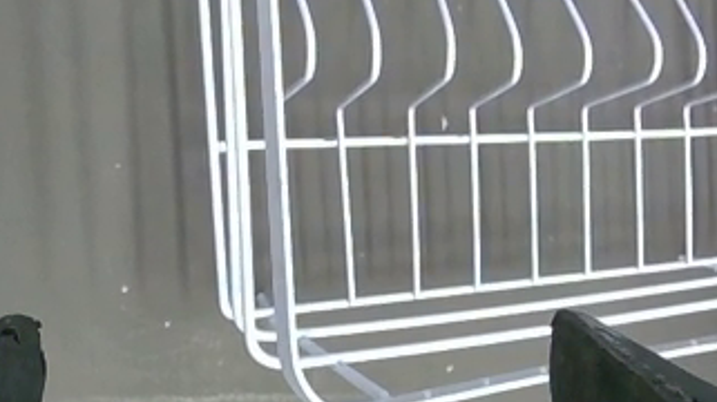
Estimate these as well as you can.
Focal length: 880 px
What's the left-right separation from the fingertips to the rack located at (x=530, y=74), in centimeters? Right: 10.7 centimeters
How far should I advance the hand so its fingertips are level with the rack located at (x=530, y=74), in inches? About 8.9 inches
